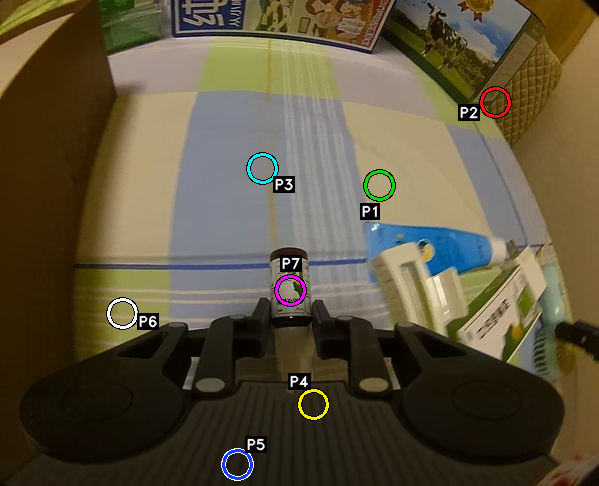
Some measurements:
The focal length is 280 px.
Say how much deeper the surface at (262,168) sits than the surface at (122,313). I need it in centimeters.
6.3
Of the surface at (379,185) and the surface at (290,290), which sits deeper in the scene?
surface at (379,185)
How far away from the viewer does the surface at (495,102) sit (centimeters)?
50.6
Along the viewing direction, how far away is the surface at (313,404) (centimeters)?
5.4
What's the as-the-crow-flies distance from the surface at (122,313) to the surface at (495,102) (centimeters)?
81.6
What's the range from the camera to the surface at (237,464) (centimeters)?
3.7
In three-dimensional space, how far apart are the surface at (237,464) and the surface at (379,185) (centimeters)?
22.5
